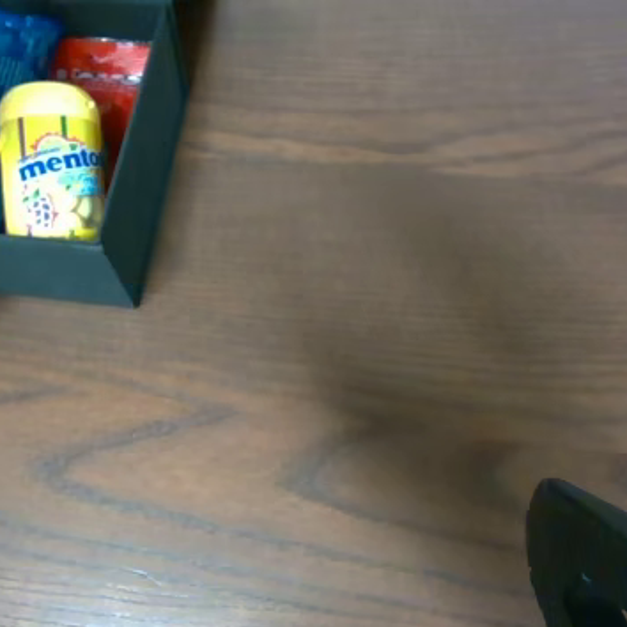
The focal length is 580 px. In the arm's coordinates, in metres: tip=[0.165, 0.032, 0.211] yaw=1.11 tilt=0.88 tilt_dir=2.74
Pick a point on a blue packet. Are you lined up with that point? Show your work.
Blue packet: at (16, 38)
Going straight down, the gripper lands at: (271, 571)
Error right in the picture ≈ -0.156 m
Error up in the picture ≈ 0.308 m
Picture right, in the arm's axes = (cos(yaw), sin(yaw)) = (cos(1.11), sin(1.11)) = (0.445, 0.896)
Picture up, in the arm's axes = (-sin(yaw), cos(yaw)) = (-0.896, 0.445)
Move = error right × picture right + error up × picture up = -0.156 × (0.445, 0.896) + 0.308 × (-0.896, 0.445) = (-0.345, -0.003) m
New position = tip + move = (0.165, 0.032) + (-0.345, -0.003) = (-0.180, 0.029) m
Distance to move = √((-0.345)² + (-0.003)²) = 0.345 m
Lined up (within 0.02 m)? 0.345 ≥ 0.02, so no
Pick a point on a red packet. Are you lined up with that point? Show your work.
Red packet: at (98, 62)
Going straight down, the gripper lands at: (271, 571)
Error right in the picture ≈ -0.110 m
Error up in the picture ≈ 0.308 m
Picture right, in the arm's axes = (cos(yaw), sin(yaw)) = (cos(1.11), sin(1.11)) = (0.445, 0.896)
Picture up, in the arm's axes = (-sin(yaw), cos(yaw)) = (-0.896, 0.445)
Move = error right × picture right + error up × picture up = -0.110 × (0.445, 0.896) + 0.308 × (-0.896, 0.445) = (-0.325, 0.038) m
New position = tip + move = (0.165, 0.032) + (-0.325, 0.038) = (-0.160, 0.070) m
Distance to move = √((-0.325)² + 0.038²) = 0.327 m
Lined up (within 0.02 m)? 0.327 ≥ 0.02, so no
